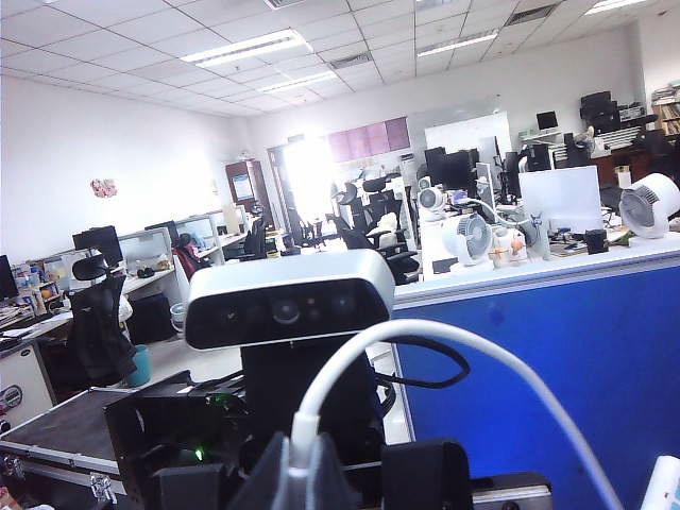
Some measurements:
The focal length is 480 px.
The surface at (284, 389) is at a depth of 19.0 cm.
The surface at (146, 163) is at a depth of 519.7 cm.
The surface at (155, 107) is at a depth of 557.2 cm.
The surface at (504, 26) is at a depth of 543.2 cm.
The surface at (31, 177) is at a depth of 388.8 cm.
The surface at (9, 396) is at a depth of 234.4 cm.
